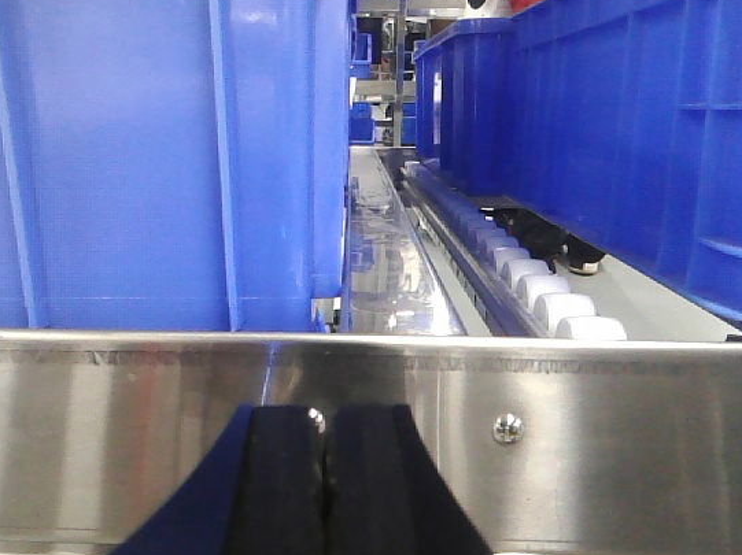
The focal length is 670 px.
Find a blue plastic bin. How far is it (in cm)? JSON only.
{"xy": [461, 63], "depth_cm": 68.2}
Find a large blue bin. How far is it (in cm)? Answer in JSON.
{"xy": [89, 121], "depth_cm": 20.9}
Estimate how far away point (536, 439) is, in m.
0.217
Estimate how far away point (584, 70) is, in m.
0.418
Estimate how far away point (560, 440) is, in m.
0.217
